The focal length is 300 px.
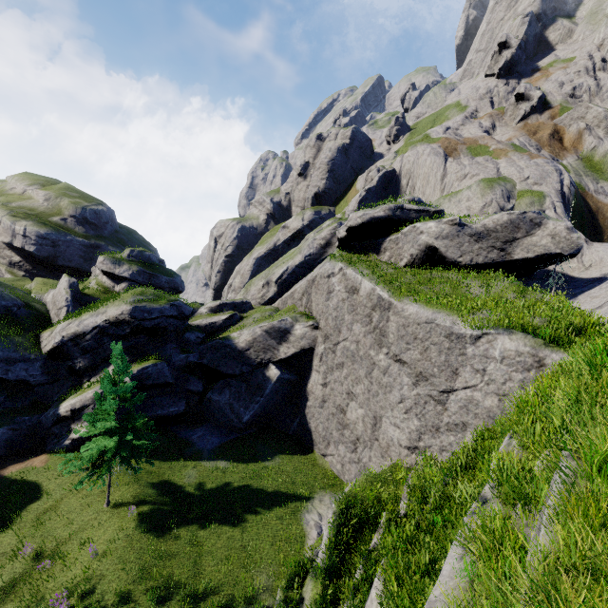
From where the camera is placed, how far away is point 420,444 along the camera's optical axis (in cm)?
1834

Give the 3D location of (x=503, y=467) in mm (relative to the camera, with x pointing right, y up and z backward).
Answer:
(4037, -3308, -6137)

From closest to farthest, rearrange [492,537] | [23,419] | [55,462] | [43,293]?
1. [492,537]
2. [55,462]
3. [23,419]
4. [43,293]

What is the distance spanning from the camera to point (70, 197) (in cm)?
5112

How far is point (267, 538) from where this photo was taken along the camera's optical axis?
18.9 metres

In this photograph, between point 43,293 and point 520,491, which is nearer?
point 520,491

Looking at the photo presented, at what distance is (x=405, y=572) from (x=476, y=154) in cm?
5366

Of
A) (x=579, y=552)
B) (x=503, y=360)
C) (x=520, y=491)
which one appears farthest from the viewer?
(x=503, y=360)

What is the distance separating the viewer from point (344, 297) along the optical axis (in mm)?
25719

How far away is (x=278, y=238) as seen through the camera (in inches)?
2372

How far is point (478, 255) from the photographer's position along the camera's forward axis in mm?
24547

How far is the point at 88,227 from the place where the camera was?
1961 inches

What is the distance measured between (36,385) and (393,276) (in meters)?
30.6

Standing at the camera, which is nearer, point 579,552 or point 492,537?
point 579,552

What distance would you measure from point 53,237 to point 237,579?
4929 cm

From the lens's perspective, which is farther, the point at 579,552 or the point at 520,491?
the point at 520,491

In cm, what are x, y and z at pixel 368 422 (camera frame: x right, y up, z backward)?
(468, -863, -2219)

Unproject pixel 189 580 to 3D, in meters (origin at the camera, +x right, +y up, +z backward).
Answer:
(-5.95, -14.39, -15.80)

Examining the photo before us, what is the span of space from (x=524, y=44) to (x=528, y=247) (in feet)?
241

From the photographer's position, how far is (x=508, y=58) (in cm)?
6316

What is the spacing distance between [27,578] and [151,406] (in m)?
11.6

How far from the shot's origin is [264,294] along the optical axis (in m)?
40.7

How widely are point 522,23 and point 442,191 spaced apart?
56.8 metres
